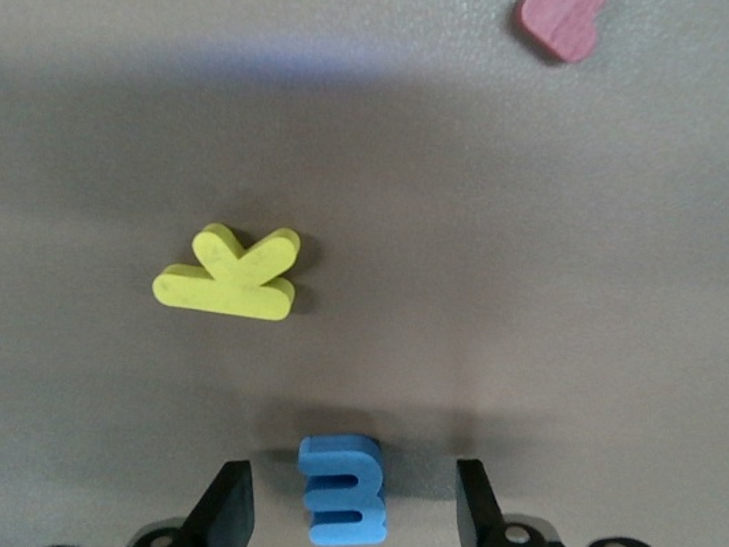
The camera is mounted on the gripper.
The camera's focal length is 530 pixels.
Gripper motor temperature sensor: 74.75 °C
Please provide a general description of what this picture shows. The picture shows several colourful letter-shaped pieces on a plain greyish surface, with two dark gripper fingers visible at the bottom edge.
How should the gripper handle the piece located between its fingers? It should align its fingers with opposite sides of the piece and close gently.
Is the point at [75, 364] farther from the camera than the point at [312, 190], or is it the other way around? the point at [75, 364]
Between the point at [434, 231] and the point at [36, 361], what's the distance (centimetres)? around 11.3 centimetres
how far is it the point at [75, 364] to the point at [51, 223]
I need it in centimetres. around 4.0 centimetres
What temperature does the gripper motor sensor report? 74.75 °C
How much is the distance from the point at [462, 242] to the blue letter @ [342, 490] (centimetres)? around 7.9 centimetres
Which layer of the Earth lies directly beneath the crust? The mantle
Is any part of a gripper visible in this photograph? Yes, parts of a gripper are visible.
